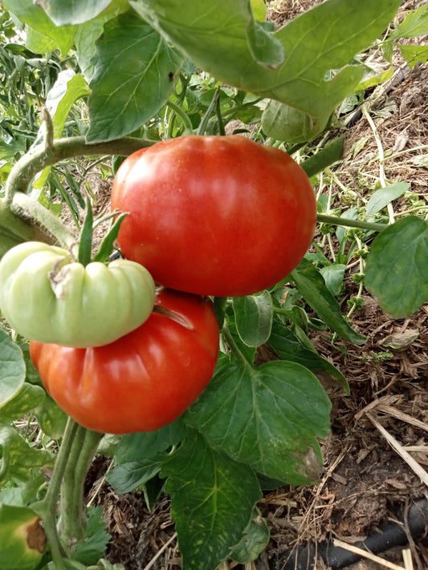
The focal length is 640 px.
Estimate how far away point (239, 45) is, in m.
0.234
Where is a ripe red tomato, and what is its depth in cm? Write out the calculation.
Pixel: (214, 213)
Edges: (112, 200), (314, 226)
Span in pixels = √((314 − 112)² + (226 − 200)²) = 204 px
Physical span ≈ 8.9 cm
Distance = focal length × physical span ÷ span in pixels = 640 × 8.9 ÷ 204 = 27.9 cm
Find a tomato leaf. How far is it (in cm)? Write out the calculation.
Pixel: (266, 418)
Edges: (205, 390), (317, 442)
Span in pixels = √((317 − 205)² + (442 − 390)²) = 123 px
Physical span ≈ 6.4 cm
Distance = focal length × physical span ÷ span in pixels = 640 × 6.4 ÷ 123 = 33.3 cm
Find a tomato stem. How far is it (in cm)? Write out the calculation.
Pixel: (64, 154)
Edges: (10, 175), (154, 141)
Span in pixels = √((154 − 10)² + (175 − 141)²) = 148 px
Physical span ≈ 7.2 cm
Distance = focal length × physical span ÷ span in pixels = 640 × 7.2 ÷ 148 = 31.1 cm
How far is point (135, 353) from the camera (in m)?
0.276
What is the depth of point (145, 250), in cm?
28.3
